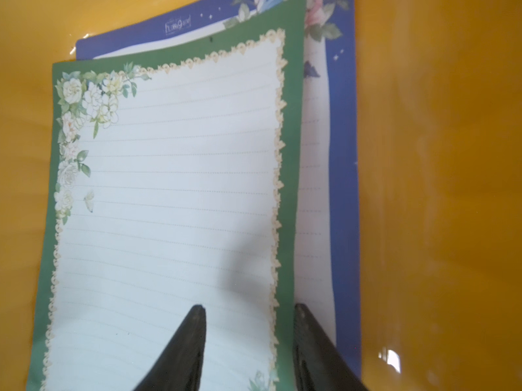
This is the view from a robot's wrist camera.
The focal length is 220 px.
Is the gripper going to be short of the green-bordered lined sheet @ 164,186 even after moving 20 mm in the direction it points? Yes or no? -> yes
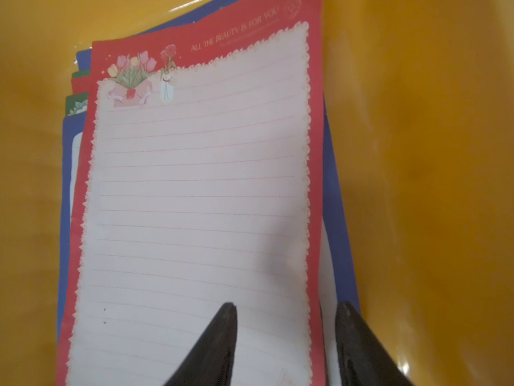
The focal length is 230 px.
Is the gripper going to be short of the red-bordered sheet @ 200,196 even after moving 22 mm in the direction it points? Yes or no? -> yes
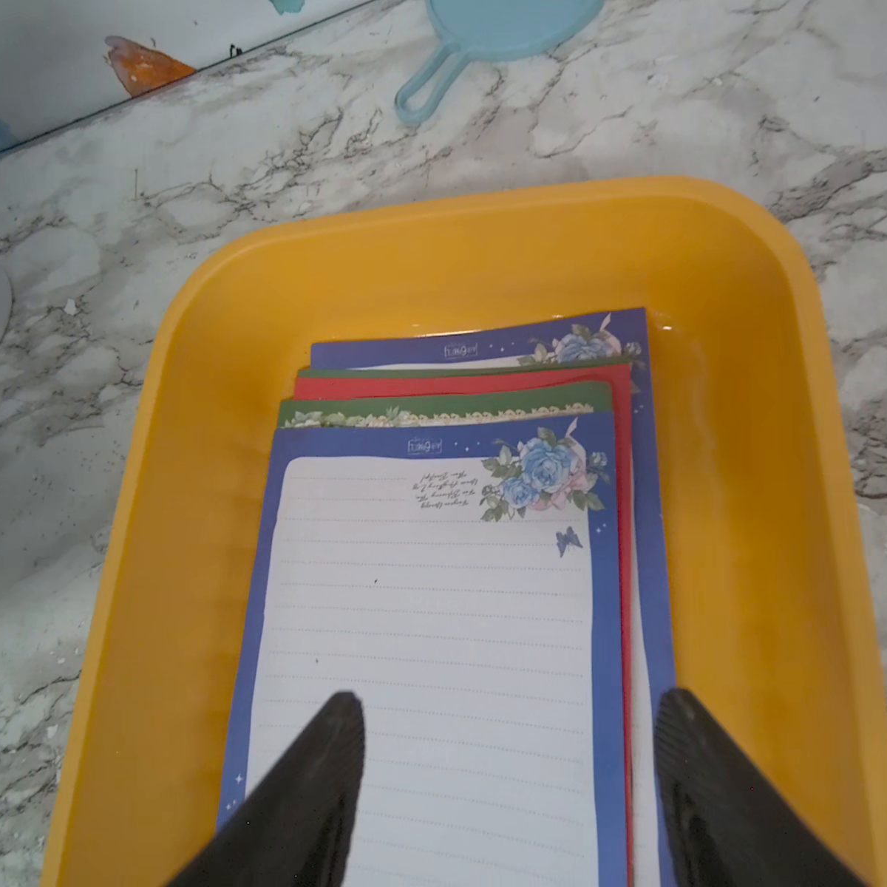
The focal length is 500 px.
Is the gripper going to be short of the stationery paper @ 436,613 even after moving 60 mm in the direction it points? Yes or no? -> yes
